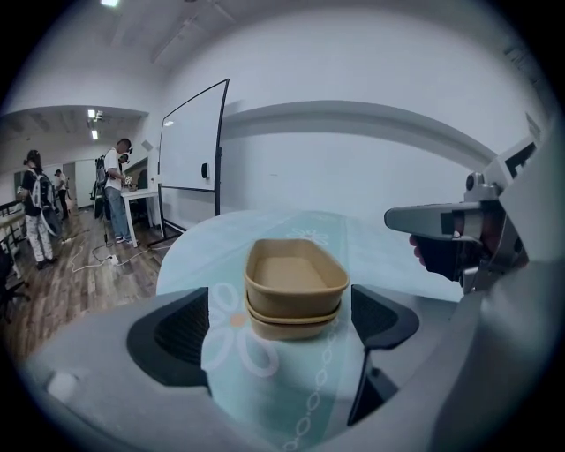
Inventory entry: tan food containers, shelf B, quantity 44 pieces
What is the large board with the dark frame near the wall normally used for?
Writing and drawing with markers
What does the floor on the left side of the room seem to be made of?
Wood or wood-look planks
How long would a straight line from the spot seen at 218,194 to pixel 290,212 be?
55.5 cm
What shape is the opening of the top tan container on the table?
It is a rectangle with rounded corners.
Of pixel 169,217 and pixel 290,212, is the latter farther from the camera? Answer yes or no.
no
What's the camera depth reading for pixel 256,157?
109.5 cm
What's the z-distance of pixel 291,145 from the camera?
95.4 cm
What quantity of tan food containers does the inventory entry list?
The entry lists 44 pieces.
